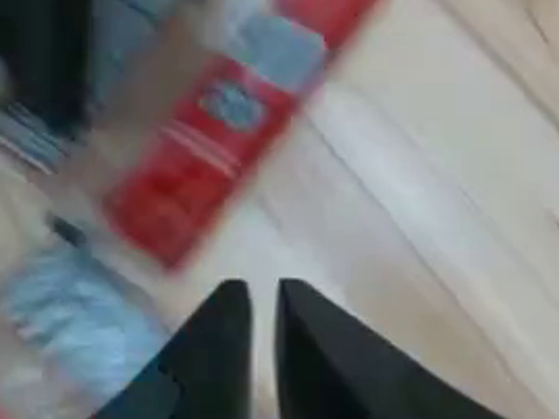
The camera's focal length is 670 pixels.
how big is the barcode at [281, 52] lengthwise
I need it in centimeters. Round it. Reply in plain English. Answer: Best guess, 4 centimeters.
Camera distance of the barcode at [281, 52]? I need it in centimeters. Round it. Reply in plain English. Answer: It's 27 centimeters away.
